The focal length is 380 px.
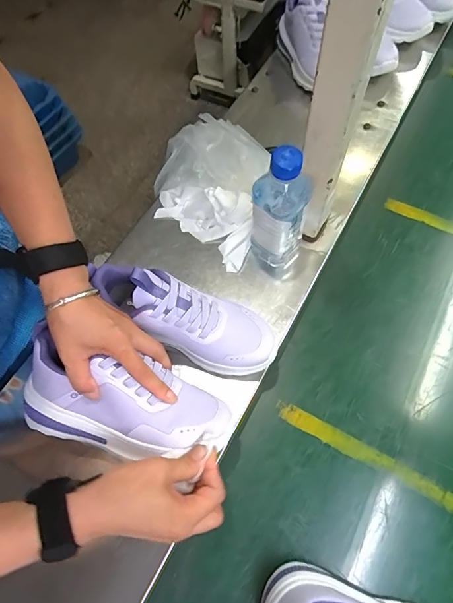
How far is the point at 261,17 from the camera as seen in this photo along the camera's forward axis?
124.6 centimetres

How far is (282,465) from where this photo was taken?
1.364 feet

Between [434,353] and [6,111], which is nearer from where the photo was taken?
[6,111]

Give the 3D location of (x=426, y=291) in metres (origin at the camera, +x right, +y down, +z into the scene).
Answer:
(0.262, -0.013, 0.493)

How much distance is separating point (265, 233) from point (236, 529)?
0.33 metres

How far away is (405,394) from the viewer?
44.7cm

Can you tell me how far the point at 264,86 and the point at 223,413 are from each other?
58.2 cm

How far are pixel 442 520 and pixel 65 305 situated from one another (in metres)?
0.44

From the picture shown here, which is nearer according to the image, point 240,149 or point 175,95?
point 240,149

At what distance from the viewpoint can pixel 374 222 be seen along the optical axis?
0.56 metres

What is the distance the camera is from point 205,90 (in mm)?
1575

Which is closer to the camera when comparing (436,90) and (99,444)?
(99,444)

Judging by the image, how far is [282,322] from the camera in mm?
467

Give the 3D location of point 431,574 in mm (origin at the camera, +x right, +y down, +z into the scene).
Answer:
(202, 269, 370)

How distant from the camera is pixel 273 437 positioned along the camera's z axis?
1.417ft

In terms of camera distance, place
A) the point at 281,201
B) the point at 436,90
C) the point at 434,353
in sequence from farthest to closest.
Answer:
the point at 436,90, the point at 434,353, the point at 281,201

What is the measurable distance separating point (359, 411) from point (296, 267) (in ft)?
0.66

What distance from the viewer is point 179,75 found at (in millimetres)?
1762

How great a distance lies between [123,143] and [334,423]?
1.51m

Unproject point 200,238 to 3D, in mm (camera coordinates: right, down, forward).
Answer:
(-37, -88, 527)

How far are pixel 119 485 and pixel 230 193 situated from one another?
1.256 ft

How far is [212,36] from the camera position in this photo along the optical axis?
1420 millimetres

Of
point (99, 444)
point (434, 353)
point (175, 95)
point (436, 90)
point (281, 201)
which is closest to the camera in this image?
point (99, 444)
